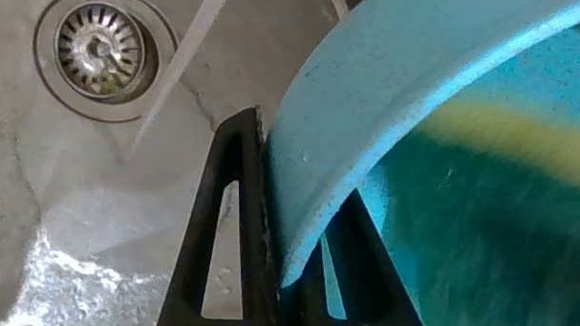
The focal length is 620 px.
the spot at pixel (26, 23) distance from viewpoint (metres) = 0.456
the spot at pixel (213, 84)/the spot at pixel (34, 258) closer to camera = spot at pixel (34, 258)
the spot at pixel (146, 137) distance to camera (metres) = 0.484
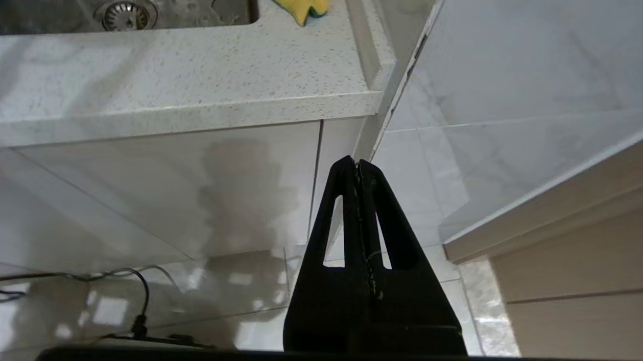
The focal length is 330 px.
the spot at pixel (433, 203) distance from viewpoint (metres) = 0.712
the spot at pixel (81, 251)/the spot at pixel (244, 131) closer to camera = spot at pixel (244, 131)
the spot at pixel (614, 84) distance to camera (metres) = 0.357
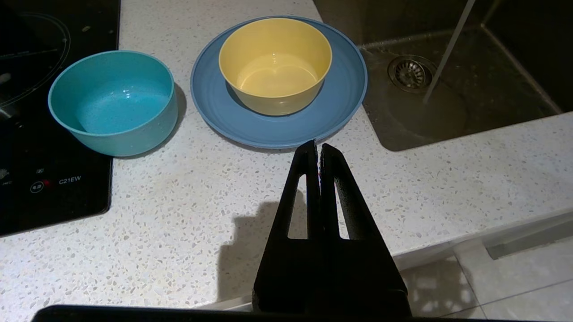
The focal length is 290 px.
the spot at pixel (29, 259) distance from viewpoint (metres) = 0.270
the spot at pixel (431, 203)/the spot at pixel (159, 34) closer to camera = spot at pixel (431, 203)
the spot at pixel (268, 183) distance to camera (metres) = 0.312
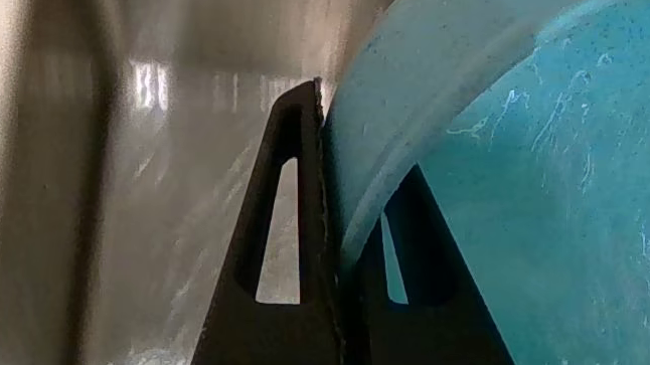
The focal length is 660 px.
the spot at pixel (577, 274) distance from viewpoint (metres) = 0.159
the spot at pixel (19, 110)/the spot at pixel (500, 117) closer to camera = spot at pixel (500, 117)
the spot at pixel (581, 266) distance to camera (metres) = 0.159
